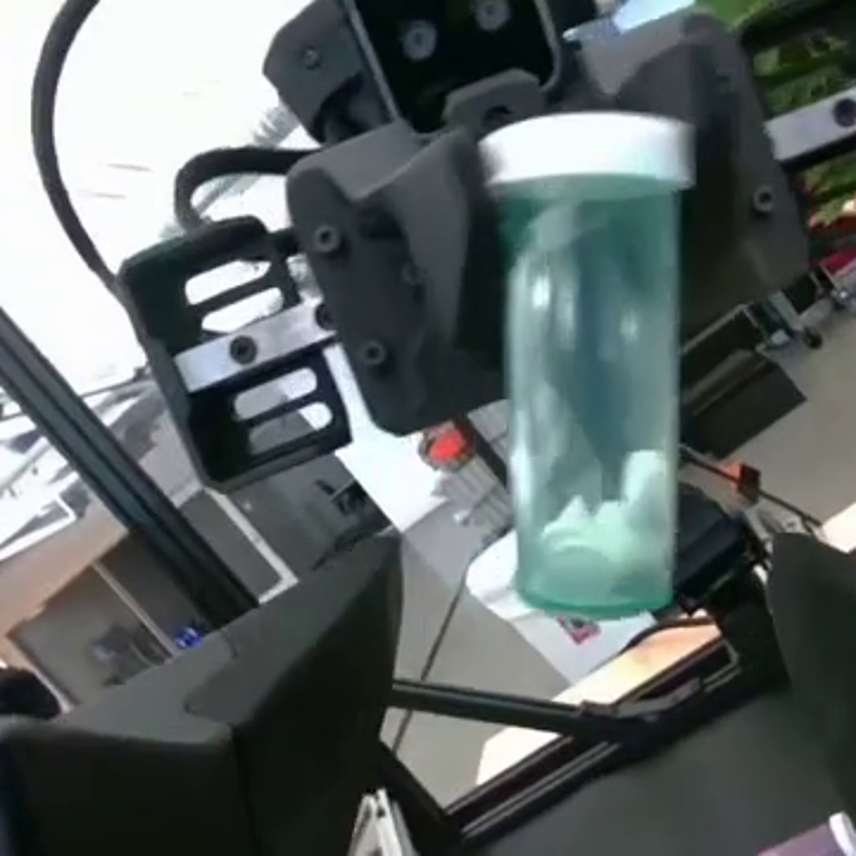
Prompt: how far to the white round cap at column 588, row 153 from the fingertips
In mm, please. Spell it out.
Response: Fifty-five millimetres

